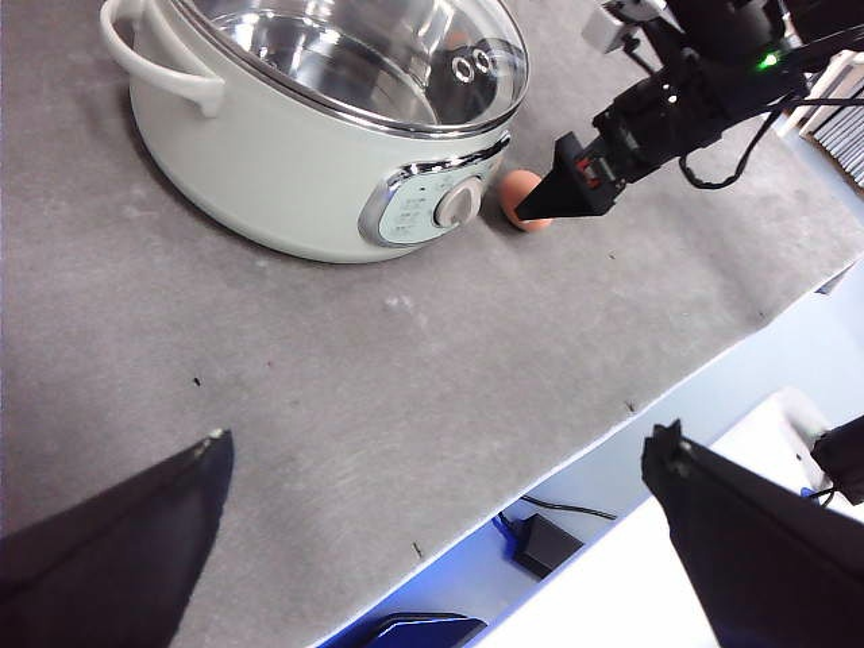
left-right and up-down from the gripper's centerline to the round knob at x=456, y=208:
Right: 1.0 cm, then up: 0.4 cm.
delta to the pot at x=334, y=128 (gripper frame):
Left: 5.6 cm, then up: 5.5 cm, then forward: 22.0 cm.
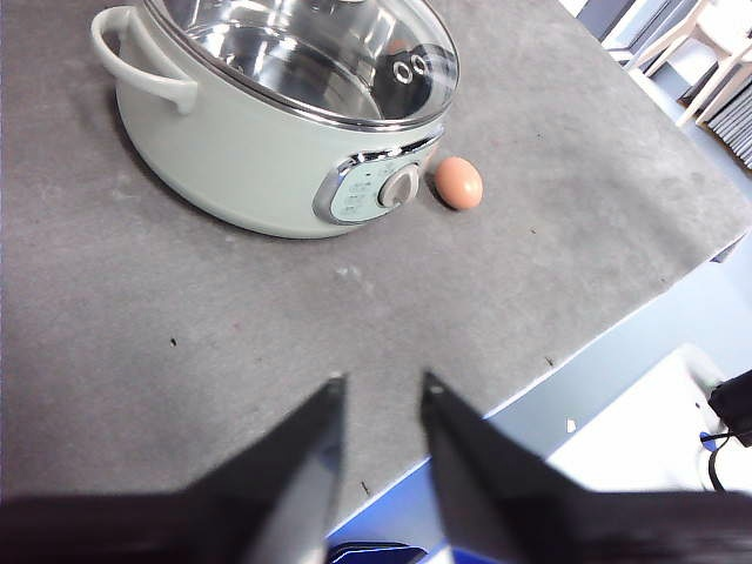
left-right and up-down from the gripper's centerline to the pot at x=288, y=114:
Left: 5.7 cm, then up: 5.4 cm.
